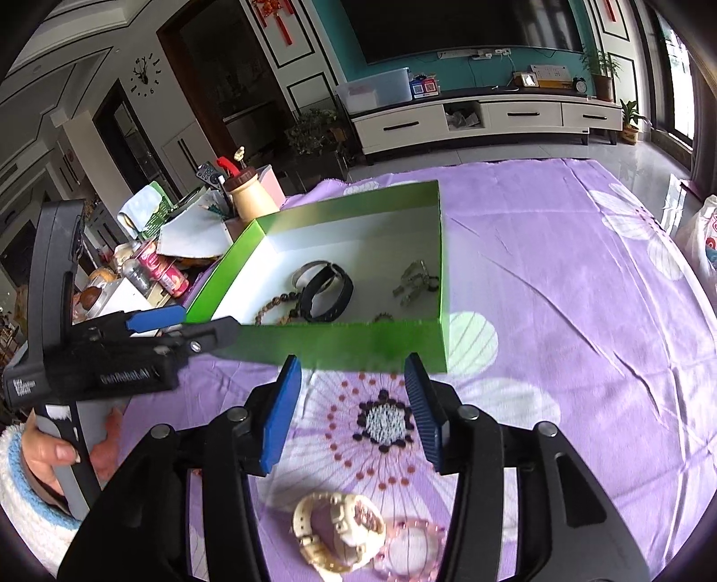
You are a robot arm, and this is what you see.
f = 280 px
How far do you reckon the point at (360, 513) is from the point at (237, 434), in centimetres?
approximately 12.7 centimetres
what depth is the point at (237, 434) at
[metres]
approximately 0.069 metres
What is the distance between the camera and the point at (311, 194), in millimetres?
approximately 558 millimetres
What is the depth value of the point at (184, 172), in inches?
approximately 94.2 inches
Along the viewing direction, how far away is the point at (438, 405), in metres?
approximately 0.082 metres
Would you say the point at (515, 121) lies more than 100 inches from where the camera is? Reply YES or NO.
NO
